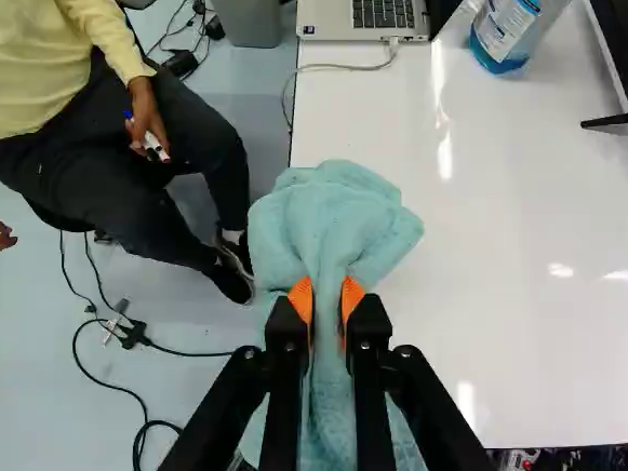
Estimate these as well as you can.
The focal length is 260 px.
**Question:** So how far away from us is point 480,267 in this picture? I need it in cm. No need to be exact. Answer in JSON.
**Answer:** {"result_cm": 33}

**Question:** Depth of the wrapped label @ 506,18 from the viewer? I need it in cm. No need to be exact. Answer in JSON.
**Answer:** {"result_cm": 35}

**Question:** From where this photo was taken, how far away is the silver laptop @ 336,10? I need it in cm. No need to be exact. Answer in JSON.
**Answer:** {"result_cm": 45}

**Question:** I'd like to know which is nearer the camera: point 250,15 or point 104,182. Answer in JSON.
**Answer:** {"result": "point 104,182"}

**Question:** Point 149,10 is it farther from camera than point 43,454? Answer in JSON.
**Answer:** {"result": true}

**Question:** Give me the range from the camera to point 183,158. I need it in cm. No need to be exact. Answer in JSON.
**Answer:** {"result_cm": 70}

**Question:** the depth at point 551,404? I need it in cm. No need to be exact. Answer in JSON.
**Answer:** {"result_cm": 28}

